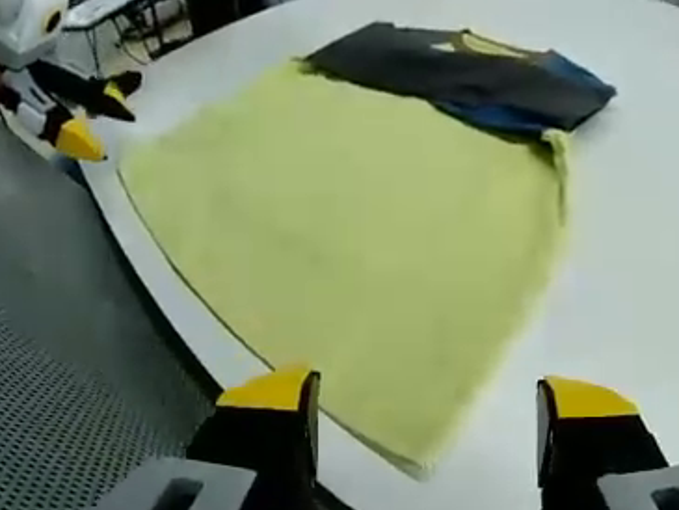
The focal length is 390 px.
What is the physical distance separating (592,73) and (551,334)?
0.32 meters

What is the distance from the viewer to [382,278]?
0.22 m

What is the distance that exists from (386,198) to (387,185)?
0.01 metres

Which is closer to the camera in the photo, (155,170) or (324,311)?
(324,311)

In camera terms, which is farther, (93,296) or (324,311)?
(93,296)

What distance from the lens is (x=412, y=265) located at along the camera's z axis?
223 mm

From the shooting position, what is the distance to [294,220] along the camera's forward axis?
262 millimetres

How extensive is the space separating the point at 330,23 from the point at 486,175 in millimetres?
427

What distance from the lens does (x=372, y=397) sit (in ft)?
0.58

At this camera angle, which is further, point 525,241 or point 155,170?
point 155,170

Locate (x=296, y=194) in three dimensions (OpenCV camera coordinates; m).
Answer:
(-0.031, -0.042, 0.278)

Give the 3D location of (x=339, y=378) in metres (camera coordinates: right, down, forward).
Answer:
(-0.002, 0.061, 0.187)

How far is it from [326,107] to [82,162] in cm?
29.5

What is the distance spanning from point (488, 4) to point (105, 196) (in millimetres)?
638

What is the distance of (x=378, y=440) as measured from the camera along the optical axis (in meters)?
0.16

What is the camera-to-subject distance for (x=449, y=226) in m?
0.24

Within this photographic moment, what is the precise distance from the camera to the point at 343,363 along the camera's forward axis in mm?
192

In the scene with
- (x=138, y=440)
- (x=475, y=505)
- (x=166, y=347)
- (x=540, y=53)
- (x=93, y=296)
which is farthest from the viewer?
(x=540, y=53)

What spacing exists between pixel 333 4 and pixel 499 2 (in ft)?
0.99

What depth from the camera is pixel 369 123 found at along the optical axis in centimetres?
32.3

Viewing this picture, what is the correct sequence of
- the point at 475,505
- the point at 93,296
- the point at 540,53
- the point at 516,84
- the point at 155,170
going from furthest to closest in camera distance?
1. the point at 540,53
2. the point at 155,170
3. the point at 516,84
4. the point at 93,296
5. the point at 475,505

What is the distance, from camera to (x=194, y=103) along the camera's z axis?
1.354 feet

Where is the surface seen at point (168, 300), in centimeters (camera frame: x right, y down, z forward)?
(-11.1, 3.2, 23.7)
